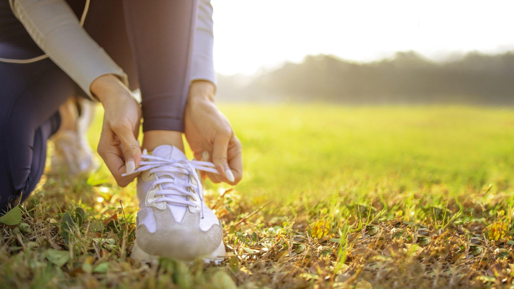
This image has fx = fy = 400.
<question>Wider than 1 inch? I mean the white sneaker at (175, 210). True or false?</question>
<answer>true</answer>
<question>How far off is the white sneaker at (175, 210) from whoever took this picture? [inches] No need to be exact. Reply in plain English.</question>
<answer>Roughly 18 inches.</answer>
